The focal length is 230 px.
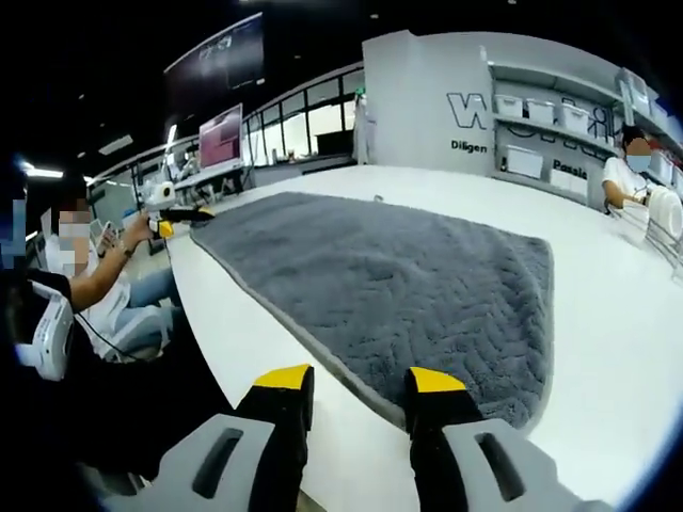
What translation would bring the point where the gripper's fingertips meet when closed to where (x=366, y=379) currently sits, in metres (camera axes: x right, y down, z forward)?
(-0.004, 0.015, 0.000)

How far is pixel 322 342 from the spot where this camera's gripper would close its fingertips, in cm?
4.3

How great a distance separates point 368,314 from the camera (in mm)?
176

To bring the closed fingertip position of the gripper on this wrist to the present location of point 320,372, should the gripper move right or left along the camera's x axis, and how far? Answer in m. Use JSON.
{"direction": "left", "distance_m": 0.034}

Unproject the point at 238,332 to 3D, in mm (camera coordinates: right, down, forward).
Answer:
(-101, 57, 173)

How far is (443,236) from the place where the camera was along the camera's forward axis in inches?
11.56

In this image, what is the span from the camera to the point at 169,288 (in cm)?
76.5

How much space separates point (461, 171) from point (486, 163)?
0.341 meters

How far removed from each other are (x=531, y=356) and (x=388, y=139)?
10.088 feet

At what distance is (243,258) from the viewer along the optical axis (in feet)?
0.924

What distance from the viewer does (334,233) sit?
32.7 cm

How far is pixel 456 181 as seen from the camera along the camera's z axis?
75.3cm

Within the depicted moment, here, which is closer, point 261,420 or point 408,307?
point 261,420

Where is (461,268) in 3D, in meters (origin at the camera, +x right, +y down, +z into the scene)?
(0.113, 0.002, 0.221)

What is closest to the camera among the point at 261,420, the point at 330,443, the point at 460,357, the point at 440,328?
the point at 261,420

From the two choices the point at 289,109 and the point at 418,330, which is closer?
the point at 418,330

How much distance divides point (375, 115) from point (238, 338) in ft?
10.438

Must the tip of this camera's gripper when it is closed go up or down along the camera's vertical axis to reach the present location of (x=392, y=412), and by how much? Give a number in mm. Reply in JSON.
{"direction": "down", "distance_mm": 28}

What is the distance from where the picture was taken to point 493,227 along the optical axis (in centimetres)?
32.6

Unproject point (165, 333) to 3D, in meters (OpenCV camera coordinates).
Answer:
(-0.571, 0.202, 0.485)

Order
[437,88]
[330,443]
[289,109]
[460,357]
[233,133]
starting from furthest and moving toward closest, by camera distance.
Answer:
1. [289,109]
2. [437,88]
3. [233,133]
4. [460,357]
5. [330,443]

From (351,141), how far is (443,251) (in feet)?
13.046

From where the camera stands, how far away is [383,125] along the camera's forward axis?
2.558 m

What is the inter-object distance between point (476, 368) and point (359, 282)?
0.130 metres

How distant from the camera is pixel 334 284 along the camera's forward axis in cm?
21.4

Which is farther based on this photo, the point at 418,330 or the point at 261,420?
the point at 418,330

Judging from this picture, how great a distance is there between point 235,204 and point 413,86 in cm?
275.8
